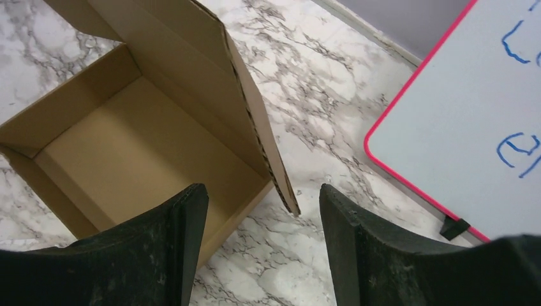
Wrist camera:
Starting at the middle of the photo, does the path to the cardboard located at (152, 125) head away from or towards the right border?

away from

Would the NumPy slice img[:, :img.shape[1] // 2] include the part of the cardboard located at (152, 125)?

yes

